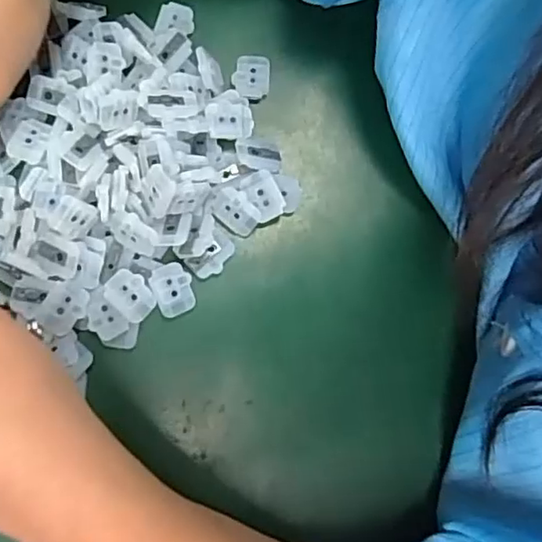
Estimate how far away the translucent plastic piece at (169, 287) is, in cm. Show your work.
Edges: (161, 264), (180, 315)
Physical span ≈ 2.4 cm
Span in the image = sqrt((180 - 161)^2 + (315 - 264)^2) = 54 px
Focal length ≈ 600 px
Distance = focal length * physical span / span in the image = 600 * 2.4 / 54 = 26.7 cm
